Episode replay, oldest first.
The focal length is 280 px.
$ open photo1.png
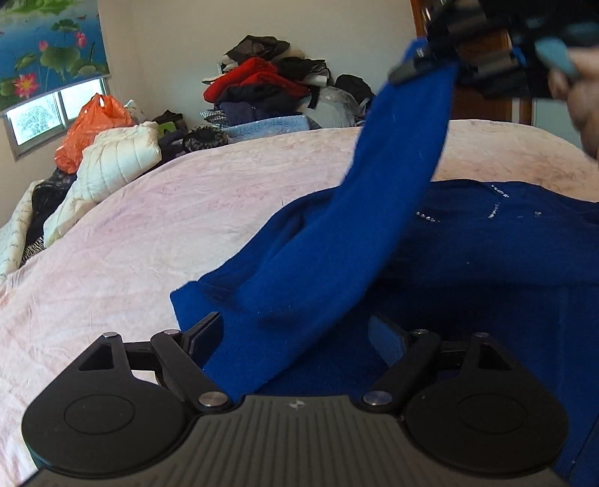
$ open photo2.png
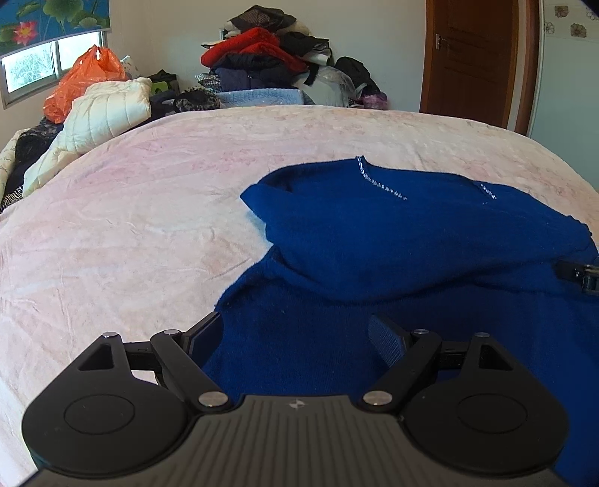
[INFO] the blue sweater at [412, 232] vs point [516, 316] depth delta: 8cm
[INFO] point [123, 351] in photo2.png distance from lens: 8cm
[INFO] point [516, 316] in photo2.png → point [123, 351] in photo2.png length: 25cm
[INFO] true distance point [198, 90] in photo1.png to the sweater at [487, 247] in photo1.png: 276cm
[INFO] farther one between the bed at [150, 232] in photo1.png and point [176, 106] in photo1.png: Point [176, 106] in photo1.png
